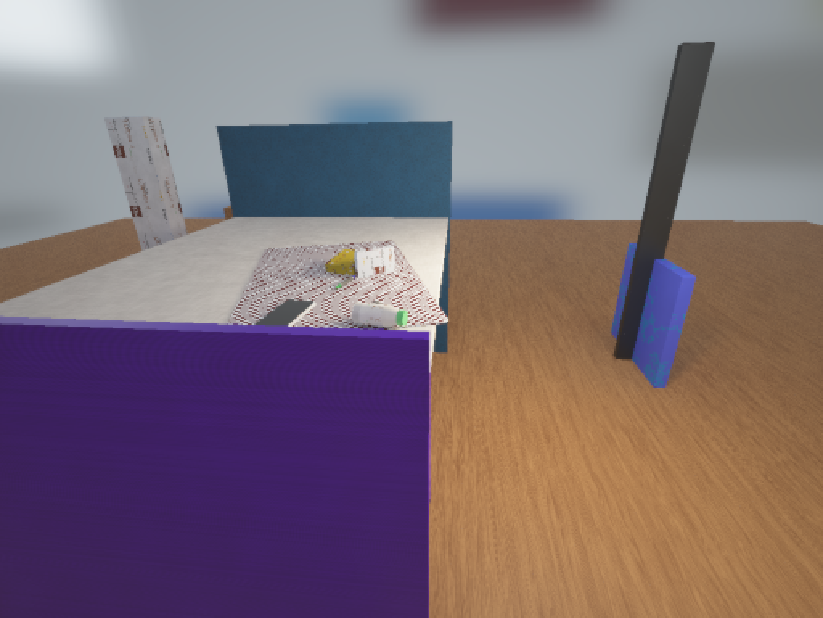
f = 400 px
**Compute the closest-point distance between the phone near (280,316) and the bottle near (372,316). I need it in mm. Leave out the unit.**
116

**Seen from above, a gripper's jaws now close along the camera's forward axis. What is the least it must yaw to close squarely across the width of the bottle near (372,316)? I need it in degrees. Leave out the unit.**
17

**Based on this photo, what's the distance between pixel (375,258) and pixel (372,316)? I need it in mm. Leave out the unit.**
323

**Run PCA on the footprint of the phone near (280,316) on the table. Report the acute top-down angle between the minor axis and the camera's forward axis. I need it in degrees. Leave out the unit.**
78

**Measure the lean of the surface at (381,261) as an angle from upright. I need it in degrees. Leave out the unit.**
0

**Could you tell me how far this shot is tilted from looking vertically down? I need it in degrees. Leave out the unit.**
67

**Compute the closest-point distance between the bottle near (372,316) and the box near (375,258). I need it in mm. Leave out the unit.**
250

